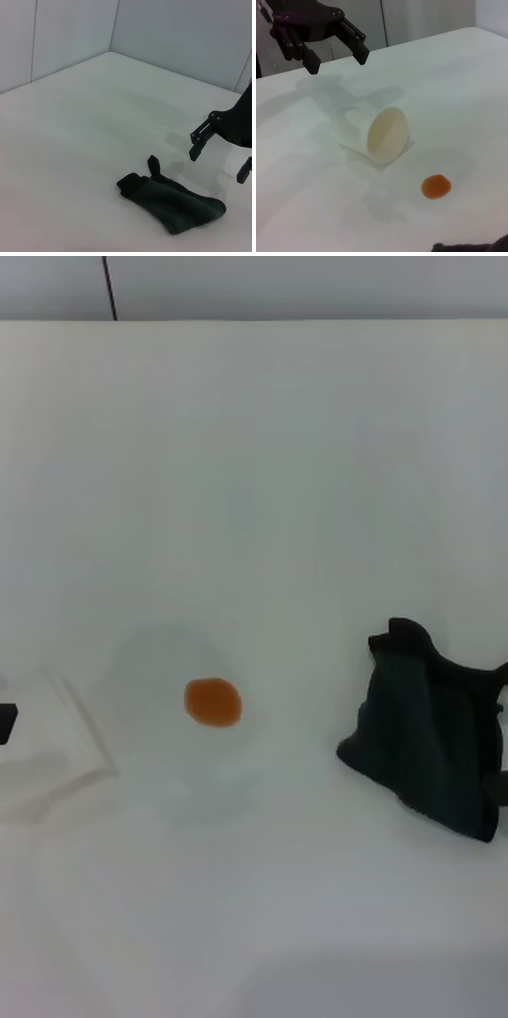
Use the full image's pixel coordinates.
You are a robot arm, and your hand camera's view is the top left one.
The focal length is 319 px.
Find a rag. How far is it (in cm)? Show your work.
Position in the image: (173, 203)
Opposite edges: (130, 173), (204, 223)
Apparent span = √((204 − 130)² + (223 − 173)²) = 89 px
Actual span ≈ 11.4 cm
Distance = focal length × actual span / apparent span = 319 × 11.4 / 89 = 40.9 cm
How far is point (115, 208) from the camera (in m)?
0.41
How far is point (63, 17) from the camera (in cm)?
69.4
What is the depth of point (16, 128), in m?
0.53
